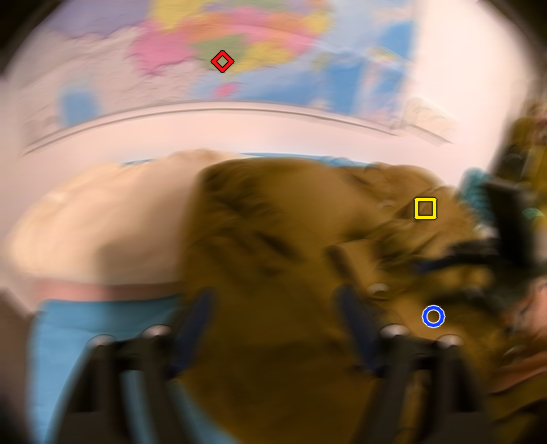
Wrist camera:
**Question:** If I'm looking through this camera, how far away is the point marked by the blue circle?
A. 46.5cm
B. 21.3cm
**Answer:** B

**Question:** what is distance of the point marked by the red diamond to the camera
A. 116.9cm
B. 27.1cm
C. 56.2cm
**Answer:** B

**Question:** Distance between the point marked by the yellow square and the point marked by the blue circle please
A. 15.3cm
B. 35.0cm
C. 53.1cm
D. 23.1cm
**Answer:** D

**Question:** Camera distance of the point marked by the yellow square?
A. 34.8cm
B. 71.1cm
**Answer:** A

